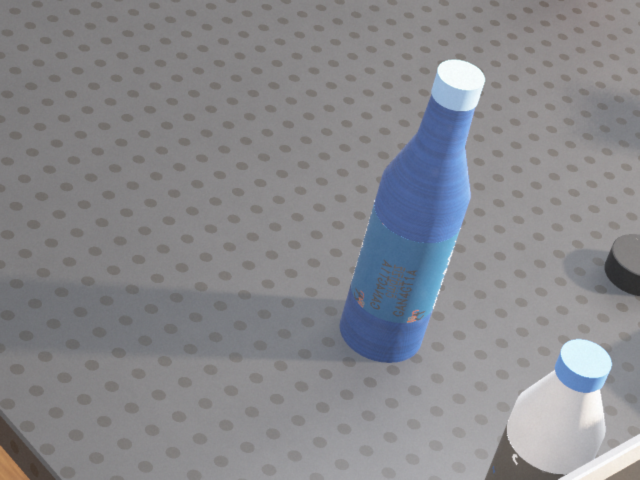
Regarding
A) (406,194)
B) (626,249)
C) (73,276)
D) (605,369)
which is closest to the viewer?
(605,369)

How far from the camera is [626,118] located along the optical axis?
1.491 meters

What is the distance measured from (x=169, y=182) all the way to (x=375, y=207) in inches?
8.62

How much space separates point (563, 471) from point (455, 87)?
0.243m

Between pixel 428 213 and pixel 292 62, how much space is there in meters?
0.369

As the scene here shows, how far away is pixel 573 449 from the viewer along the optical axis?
3.333 ft

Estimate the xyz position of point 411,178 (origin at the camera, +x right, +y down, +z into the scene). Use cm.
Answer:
(5.9, -4.0, 111.9)

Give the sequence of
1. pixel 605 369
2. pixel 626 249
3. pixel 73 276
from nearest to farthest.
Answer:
pixel 605 369 → pixel 73 276 → pixel 626 249

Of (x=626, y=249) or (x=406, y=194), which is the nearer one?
(x=406, y=194)

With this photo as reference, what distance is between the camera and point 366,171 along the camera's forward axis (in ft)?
4.488

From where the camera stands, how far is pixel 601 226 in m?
1.375

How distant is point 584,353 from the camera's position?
1.005m

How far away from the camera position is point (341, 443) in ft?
3.779

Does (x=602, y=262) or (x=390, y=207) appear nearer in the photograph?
(x=390, y=207)

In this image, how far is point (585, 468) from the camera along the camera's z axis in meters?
0.903

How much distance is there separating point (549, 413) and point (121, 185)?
426 millimetres

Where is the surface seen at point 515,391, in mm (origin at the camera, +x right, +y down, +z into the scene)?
(137, 106, 1220)

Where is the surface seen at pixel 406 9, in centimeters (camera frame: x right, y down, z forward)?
(7.7, -20.5, 154.8)

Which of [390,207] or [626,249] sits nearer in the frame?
[390,207]

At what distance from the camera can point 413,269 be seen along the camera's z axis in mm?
1156

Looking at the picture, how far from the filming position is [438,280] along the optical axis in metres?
1.177

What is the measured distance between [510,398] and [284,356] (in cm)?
16.1

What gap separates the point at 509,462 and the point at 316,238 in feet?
1.020
